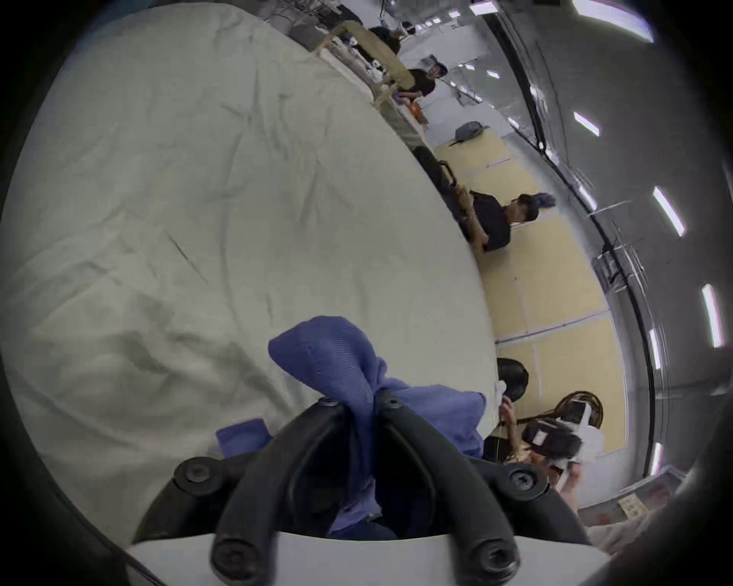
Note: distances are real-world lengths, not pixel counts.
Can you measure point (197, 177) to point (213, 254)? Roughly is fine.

Approx. 8 centimeters.

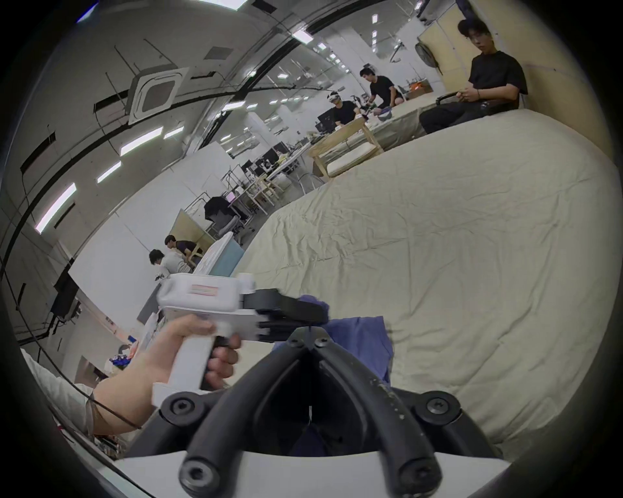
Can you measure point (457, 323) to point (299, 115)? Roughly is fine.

Approx. 865 centimeters.

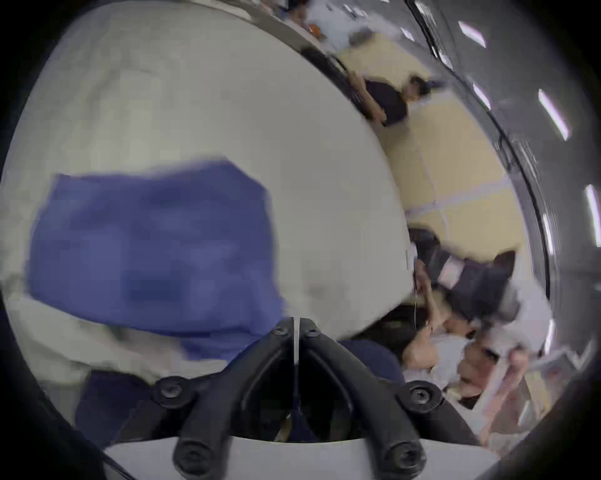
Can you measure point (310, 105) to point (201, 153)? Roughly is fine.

Approx. 44 centimeters.

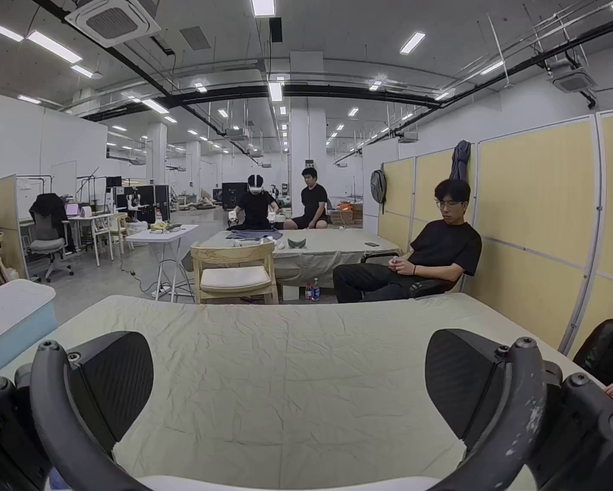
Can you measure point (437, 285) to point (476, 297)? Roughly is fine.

Approx. 52 centimeters.

